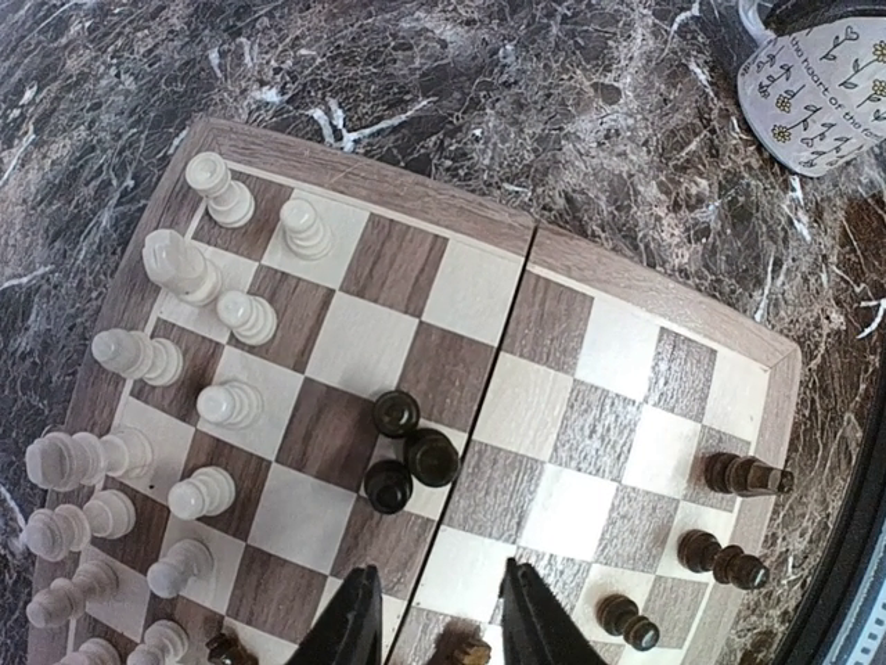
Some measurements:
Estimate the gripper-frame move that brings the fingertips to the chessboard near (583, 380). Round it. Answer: 5 centimeters right, 1 centimeter up, 8 centimeters forward
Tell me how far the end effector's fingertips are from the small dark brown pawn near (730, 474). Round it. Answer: 12 centimeters
